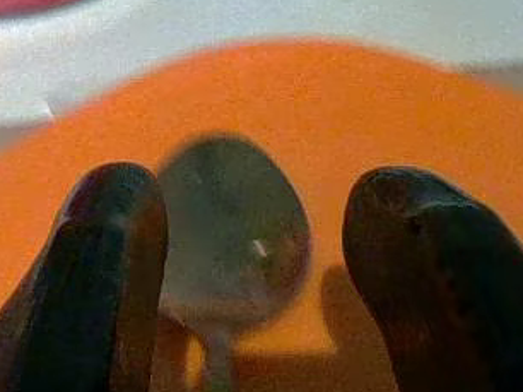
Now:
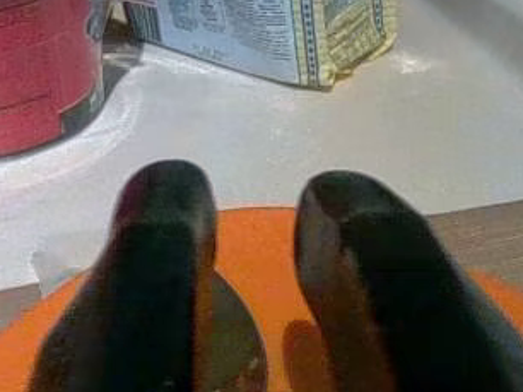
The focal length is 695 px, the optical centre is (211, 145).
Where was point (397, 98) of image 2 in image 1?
out of view
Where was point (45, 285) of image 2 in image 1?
[56, 116]
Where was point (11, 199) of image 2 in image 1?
[22, 51]
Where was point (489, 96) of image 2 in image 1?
out of view
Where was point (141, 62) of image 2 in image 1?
out of view
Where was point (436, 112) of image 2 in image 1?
out of view
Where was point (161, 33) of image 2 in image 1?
out of view
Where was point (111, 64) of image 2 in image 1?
out of view
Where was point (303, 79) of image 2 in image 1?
out of view
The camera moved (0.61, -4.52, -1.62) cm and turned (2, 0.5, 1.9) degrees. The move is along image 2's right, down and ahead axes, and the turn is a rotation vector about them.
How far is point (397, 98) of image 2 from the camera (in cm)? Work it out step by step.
In image 1: out of view, so can't triangulate
Depth: about 32.5 cm
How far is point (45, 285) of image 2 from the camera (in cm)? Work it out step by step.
In image 1: (56, 116)
Lens distortion: small
Without the rotation = (56, 116) rotated by (-2, -0.5, -1.9) degrees = (49, 145)
Disparity in y = 145 - 285 = -140 px
Pixels from centre = 145 - 145 = 0 px
Depth = (focal length * move down - pixels from centre * move ahead) / disparity = (695 * (-4.52) - 0 * (-1.62)) / (-140) = (-3141.4 - 0) / (-140) = -3141.4 / (-140) = 22.4 cm
